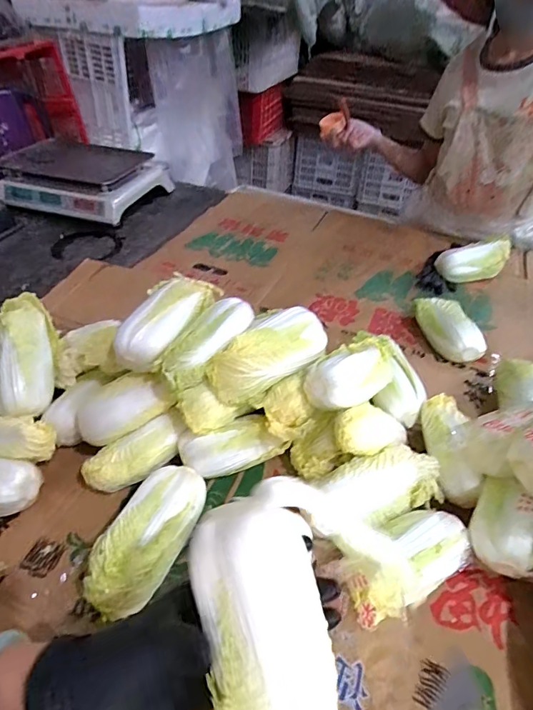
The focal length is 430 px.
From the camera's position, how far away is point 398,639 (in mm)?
421

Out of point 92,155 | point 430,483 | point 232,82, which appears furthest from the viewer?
point 232,82

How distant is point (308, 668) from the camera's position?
224 millimetres

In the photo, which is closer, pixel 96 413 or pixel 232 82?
pixel 96 413

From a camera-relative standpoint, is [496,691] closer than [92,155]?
Yes

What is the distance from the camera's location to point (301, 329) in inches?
20.77

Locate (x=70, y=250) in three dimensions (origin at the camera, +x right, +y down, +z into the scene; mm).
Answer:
(-448, -239, 987)

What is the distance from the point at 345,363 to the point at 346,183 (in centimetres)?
216.5

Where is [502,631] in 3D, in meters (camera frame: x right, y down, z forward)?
(0.243, 0.285, 0.444)

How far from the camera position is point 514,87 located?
0.87 meters

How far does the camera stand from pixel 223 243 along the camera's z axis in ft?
3.29

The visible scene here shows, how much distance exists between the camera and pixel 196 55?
4.316ft

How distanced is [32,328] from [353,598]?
1.640 feet

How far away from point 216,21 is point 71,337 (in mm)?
1174

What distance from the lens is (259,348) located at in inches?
19.61

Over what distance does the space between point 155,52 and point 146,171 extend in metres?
0.35

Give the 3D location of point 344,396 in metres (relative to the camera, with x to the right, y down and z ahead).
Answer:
(0.090, 0.048, 0.499)

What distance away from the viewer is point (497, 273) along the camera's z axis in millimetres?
915

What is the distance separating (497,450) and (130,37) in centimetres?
123.9

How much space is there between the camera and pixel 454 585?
0.47m

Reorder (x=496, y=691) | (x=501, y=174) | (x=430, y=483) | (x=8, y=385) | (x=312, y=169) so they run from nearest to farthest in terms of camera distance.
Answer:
(x=496, y=691)
(x=430, y=483)
(x=8, y=385)
(x=501, y=174)
(x=312, y=169)

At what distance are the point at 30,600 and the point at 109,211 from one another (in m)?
0.81

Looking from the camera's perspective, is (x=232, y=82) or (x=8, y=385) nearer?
(x=8, y=385)
